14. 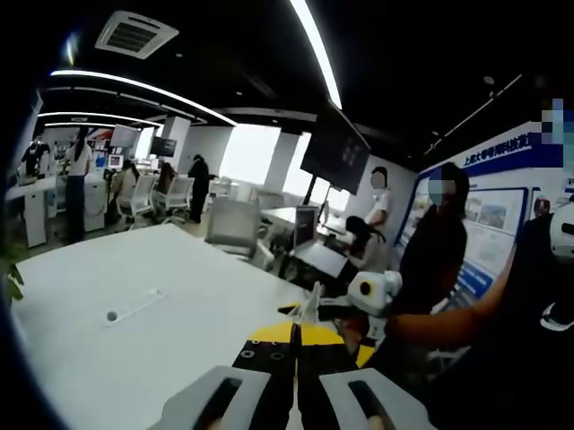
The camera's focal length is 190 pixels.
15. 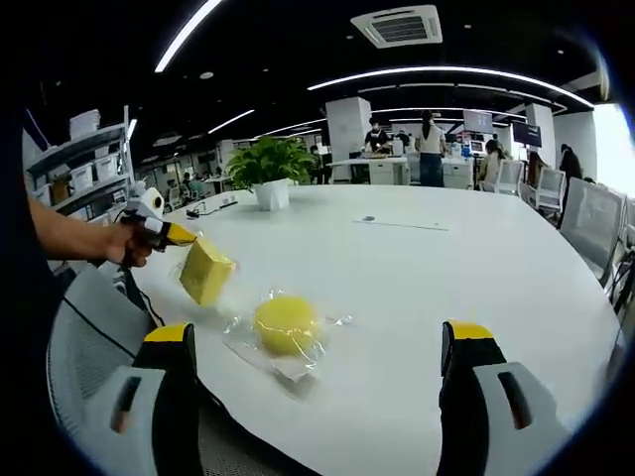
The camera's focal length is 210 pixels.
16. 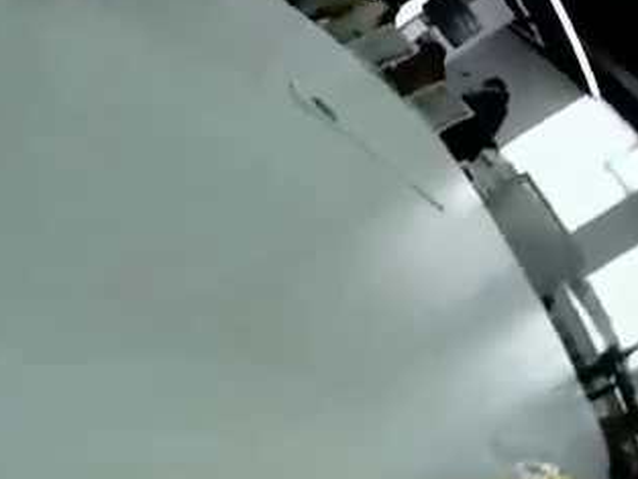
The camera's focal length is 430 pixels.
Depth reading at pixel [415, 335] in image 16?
Pixel [415, 335] in image 16 sits about 0.28 meters away.
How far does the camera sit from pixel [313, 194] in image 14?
It's about 4.18 meters away.
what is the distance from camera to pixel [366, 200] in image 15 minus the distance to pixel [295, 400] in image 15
Close to 0.76 meters.
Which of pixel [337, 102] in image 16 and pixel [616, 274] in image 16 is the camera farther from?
Pixel [616, 274] in image 16 is further.
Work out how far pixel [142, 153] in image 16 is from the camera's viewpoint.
That's 0.19 meters.
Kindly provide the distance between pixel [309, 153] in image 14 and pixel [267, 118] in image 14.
roughly 4.19 meters
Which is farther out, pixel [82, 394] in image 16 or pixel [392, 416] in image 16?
The more distant is pixel [392, 416] in image 16.
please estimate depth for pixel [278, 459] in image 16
It's 0.14 meters away.
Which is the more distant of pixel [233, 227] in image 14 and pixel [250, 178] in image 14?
Pixel [250, 178] in image 14 lies farther out.
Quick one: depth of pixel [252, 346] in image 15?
Estimated at 0.24 meters.
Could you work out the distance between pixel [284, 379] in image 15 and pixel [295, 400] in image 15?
It's about 0.03 meters.
